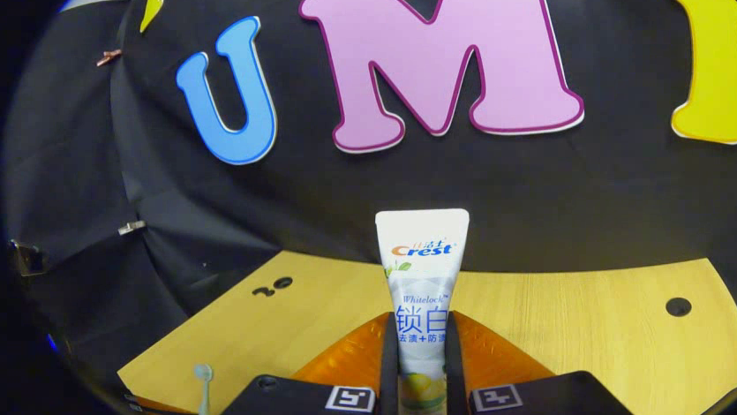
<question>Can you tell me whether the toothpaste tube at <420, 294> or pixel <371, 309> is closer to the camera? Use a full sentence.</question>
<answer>Of the toothpaste tube at <420, 294> and pixel <371, 309>, the camera is closer to the toothpaste tube at <420, 294>.</answer>
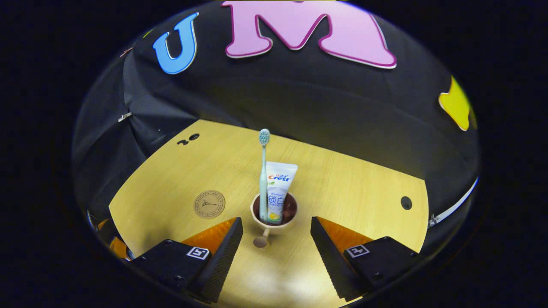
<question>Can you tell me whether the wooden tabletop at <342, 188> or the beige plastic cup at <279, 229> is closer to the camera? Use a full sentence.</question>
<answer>Of the wooden tabletop at <342, 188> and the beige plastic cup at <279, 229>, the camera is closer to the beige plastic cup.</answer>
